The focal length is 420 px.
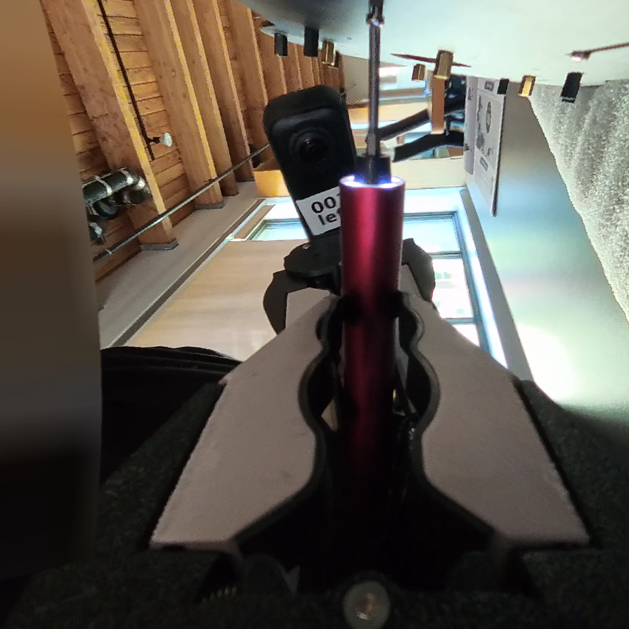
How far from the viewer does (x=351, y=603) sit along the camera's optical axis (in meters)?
0.049

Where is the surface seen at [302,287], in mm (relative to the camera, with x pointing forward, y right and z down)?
(244, -5, -15)

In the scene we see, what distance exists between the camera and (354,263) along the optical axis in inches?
5.23

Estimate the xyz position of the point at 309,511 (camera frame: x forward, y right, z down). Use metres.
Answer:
(0.069, 0.000, 0.034)

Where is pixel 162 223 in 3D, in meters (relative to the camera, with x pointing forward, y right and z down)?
(4.190, -1.365, -0.829)

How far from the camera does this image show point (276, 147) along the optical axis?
0.800ft

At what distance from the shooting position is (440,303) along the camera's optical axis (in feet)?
12.338

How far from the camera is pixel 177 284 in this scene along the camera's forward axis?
141.70 inches

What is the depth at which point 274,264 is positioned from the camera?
3826 millimetres

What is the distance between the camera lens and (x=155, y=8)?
4387 millimetres

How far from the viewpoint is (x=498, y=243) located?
45.4cm

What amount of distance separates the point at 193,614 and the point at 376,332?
0.102 meters

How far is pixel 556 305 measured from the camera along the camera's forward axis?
25.4 centimetres
